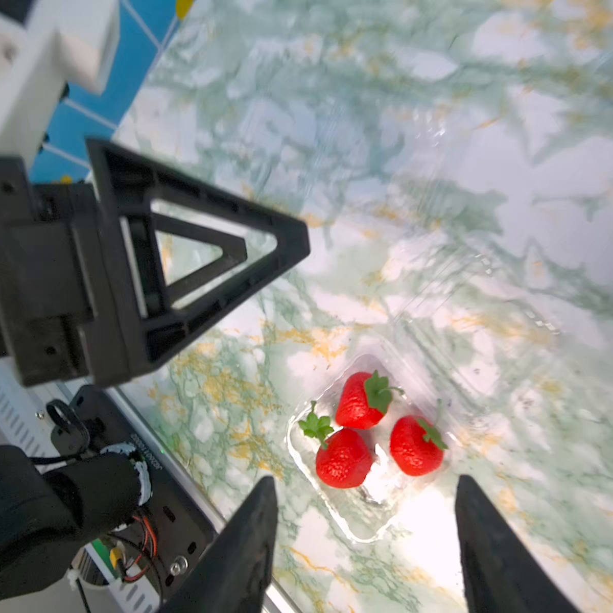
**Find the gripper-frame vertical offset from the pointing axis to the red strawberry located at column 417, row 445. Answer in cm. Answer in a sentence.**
The up/down offset of the red strawberry located at column 417, row 445 from the tool axis, in the tool frame, is 10.1 cm down.

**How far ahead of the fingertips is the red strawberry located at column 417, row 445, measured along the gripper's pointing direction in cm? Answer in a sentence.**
The along-axis distance from the fingertips to the red strawberry located at column 417, row 445 works out to 10.7 cm.

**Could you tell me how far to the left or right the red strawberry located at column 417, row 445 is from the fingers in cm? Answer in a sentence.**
The lateral shift required before the jaws line up with the red strawberry located at column 417, row 445 is 4.1 cm to the right.

